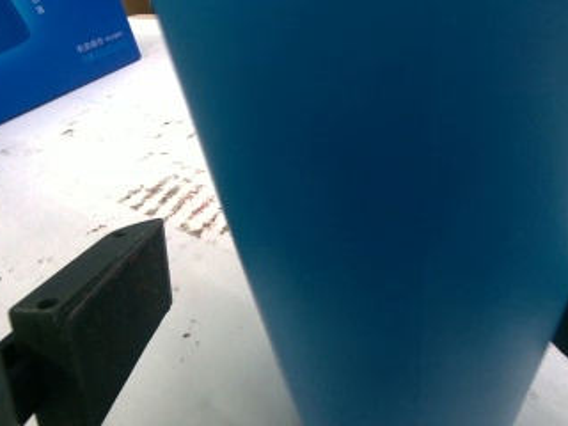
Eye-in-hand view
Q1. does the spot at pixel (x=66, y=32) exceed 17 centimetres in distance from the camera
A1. Yes

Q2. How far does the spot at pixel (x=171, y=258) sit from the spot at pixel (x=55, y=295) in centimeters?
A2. About 10.0 centimetres

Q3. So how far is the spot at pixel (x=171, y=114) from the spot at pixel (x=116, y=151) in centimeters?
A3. About 5.0 centimetres

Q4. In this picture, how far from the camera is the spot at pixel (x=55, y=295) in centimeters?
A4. About 6.4 centimetres

